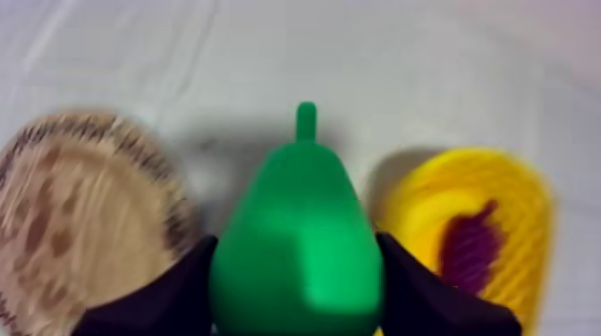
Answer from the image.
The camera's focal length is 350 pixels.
Query: I want to know how far the board at (80,205) is from the camera. Tell me briefly.
Result: Estimated at 30.7 centimeters.
Query: I want to know how far the cloth at (403,71) is from the camera. Tell me briefly.
Result: Estimated at 38.2 centimeters.
Query: I want to know how far the basket at (529,205) is from the camera. Tell me briefly.
Result: Estimated at 30.4 centimeters.
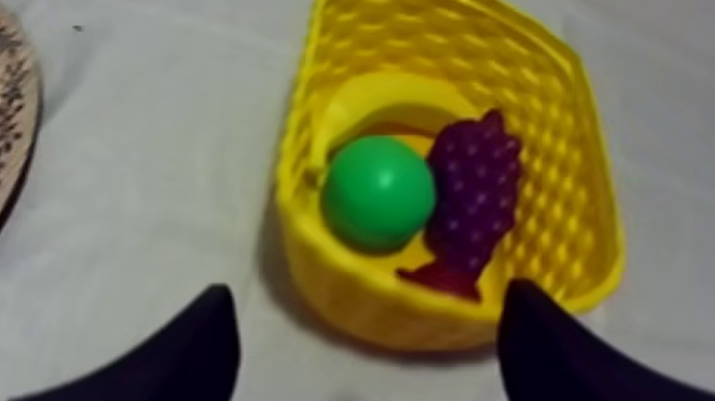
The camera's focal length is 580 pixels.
Query: I want to know how far the round green pear at (380,193) is from the camera. Tell me briefly.
Result: Estimated at 29.0 centimeters.
Query: I want to know how far the yellow basket at (576,145) is from the camera. Tell me briefly.
Result: Estimated at 33.4 centimeters.
Query: I want to know how far pixel (269,376) is from the camera. Tell me briefly.
Result: Estimated at 29.6 centimeters.
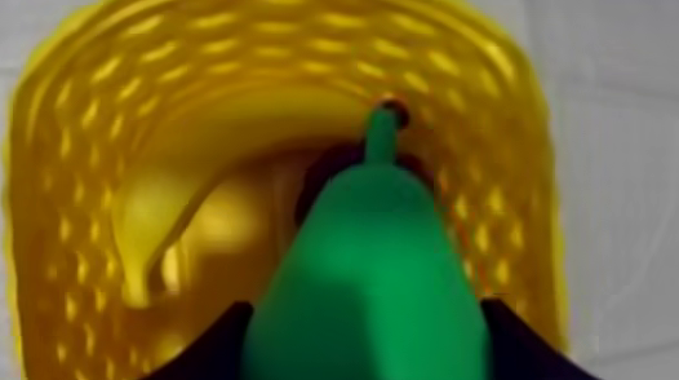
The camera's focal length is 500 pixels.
Query: I want to know how far the yellow basket at (80,222) is from the camera. Tell me briefly.
Result: Estimated at 16.5 centimeters.
Query: I want to know how far pixel (640,38) is from the camera. Tell me briefly.
Result: Estimated at 29.3 centimeters.
Query: I want to know how far pixel (545,256) is from the camera. Tell me briefly.
Result: Estimated at 16.8 centimeters.
